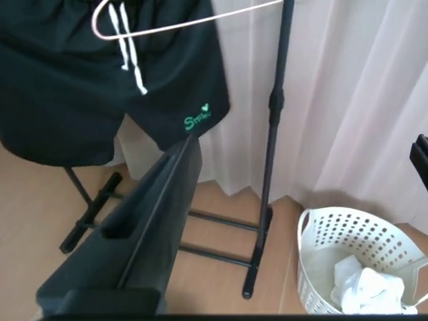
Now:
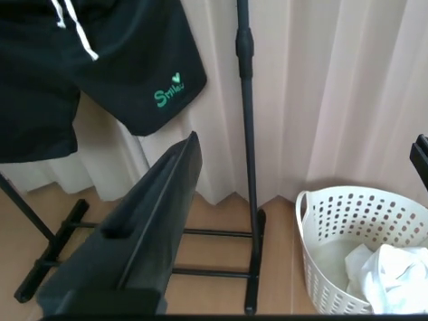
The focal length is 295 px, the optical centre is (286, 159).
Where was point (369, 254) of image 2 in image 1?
[356, 267]
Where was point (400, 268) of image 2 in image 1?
[376, 290]
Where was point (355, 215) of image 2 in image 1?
[350, 231]
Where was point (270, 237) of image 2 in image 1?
[273, 233]
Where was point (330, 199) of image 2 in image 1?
[330, 215]
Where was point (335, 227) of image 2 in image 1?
[331, 237]
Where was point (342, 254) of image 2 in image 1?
[333, 260]
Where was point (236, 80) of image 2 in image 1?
[265, 102]
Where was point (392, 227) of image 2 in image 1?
[380, 247]
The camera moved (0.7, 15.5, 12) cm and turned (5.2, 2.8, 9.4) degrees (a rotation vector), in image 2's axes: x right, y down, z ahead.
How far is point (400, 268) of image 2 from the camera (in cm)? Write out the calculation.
Match in image 1: (376, 290)
Lens distortion: small
With the camera's turn undone = (376, 290) rotated by (-5.2, -2.8, -9.4) degrees = (387, 305)
Disparity in y = 305 - 268 = 37 px
Pixels from centre = 305 - 159 = 146 px
Depth = (focal length · move down - pixels from centre · move ahead) / disparity = (295 · 15.5 - 146 · 12) / 37 = (4572.5 - 1752) / 37 = 2820.5 / 37 = 76.2 cm
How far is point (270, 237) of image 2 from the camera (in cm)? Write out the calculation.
Match in image 1: (273, 233)
Lens distortion: small
With the camera's turn undone = (273, 233) rotated by (-5.2, -2.8, -9.4) degrees = (273, 265)
Disparity in y = 265 - 237 = 28 px
Pixels from centre = 265 - 159 = 106 px
Depth = (focal length · move down - pixels from centre · move ahead) / disparity = (295 · 15.5 - 106 · 12) / 28 = (4572.5 - 1272) / 28 = 3300.5 / 28 = 117.9 cm
